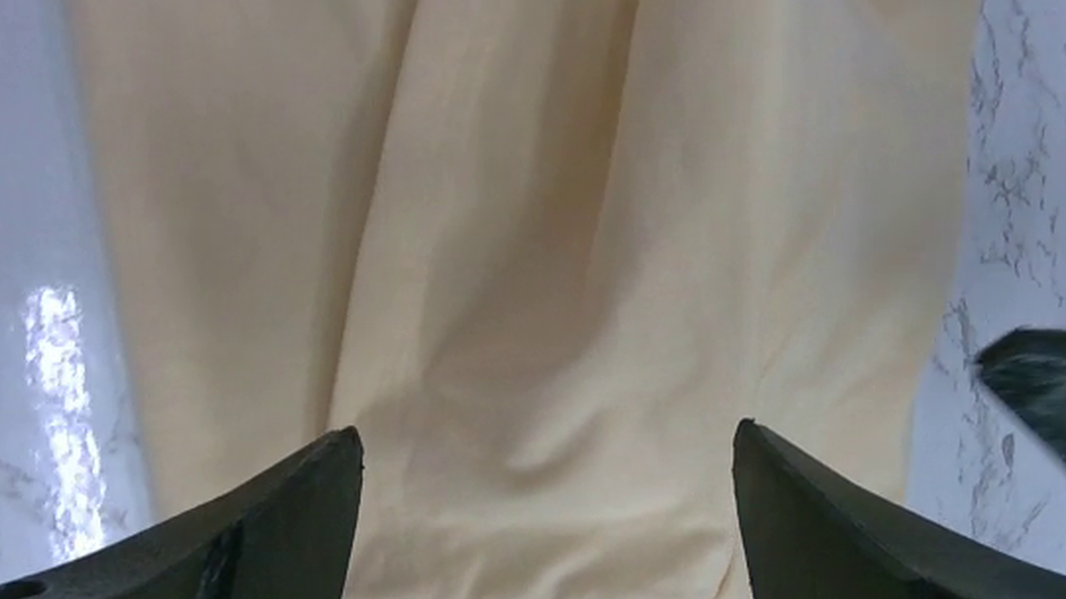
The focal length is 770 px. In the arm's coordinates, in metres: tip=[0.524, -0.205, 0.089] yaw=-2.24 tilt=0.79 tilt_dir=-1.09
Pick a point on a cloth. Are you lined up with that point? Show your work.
Cloth: at (534, 178)
Spot straight below the gripper: (456, 380)
Offset right in the image ≈ 0.023 m
Offset up in the image ≈ 0.054 m
Image right, in the arm's axes = (cos(yaw), sin(yaw)) = (cos(-2.24), sin(-2.24)) = (-0.620, -0.784)
Image up, in the arm's axes = (-sin(yaw), cos(yaw)) = (0.784, -0.620)
Move = offset right × image right + offset up × image up = 0.023 × (-0.620, -0.784) + 0.054 × (0.784, -0.620) = (0.028, -0.052) m
New position = tip + move = (0.524, -0.205) + (0.028, -0.052) = (0.552, -0.257) m
Distance to move = √(0.028² + (-0.052)²) = 0.059 m
Lined up (within 0.02 m)? 0.059 ≥ 0.02, so no
